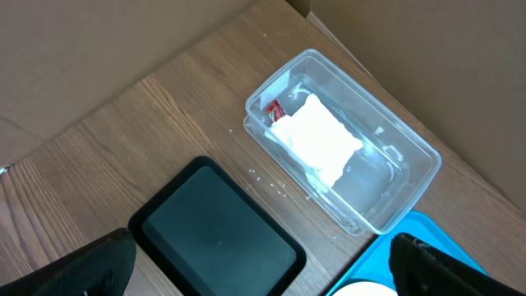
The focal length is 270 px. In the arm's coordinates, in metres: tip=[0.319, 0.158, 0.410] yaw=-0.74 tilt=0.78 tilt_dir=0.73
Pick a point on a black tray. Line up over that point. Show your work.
Black tray: at (214, 242)
Spot straight below the gripper: (239, 238)
Gap right in the picture ≈ -0.044 m
Gap up in the picture ≈ -0.006 m
Picture right, in the arm's axes = (cos(yaw), sin(yaw)) = (cos(-0.74), sin(-0.74)) = (0.738, -0.674)
Picture up, in the arm's axes = (-sin(yaw), cos(yaw)) = (0.674, 0.738)
Move = gap right × picture right + gap up × picture up = -0.044 × (0.738, -0.674) + (-0.006) × (0.674, 0.738) = (-0.037, 0.025) m
Goal = tip + move = (0.319, 0.158) + (-0.037, 0.025) = (0.282, 0.183) m
Distance to move = √((-0.037)² + 0.025²) = 0.045 m
Already lined up (within 0.02 m)? 0.045 ≥ 0.02, so no
